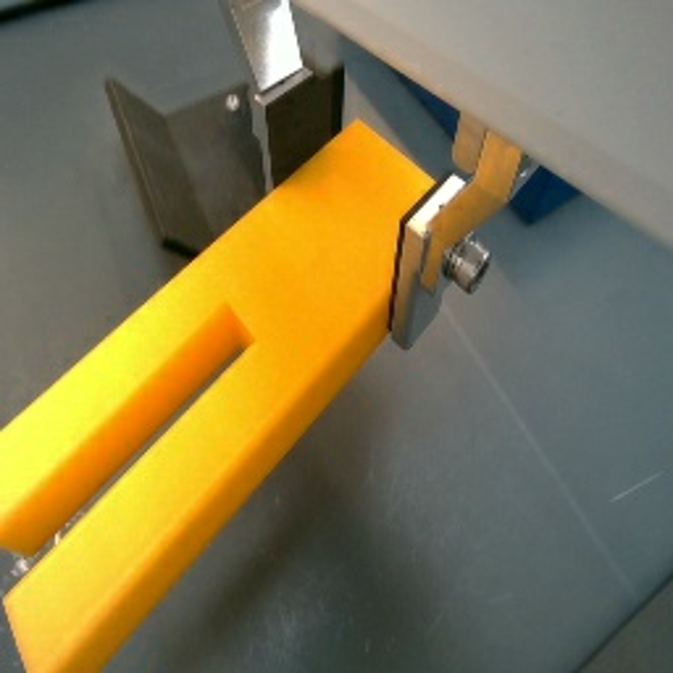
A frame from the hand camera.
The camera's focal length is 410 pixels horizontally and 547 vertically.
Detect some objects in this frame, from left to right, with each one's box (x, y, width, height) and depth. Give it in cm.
- dark metal bracket: [105, 71, 239, 187]; 26.7 cm
- blue plastic part: [400, 74, 178, 149]; 23.9 cm

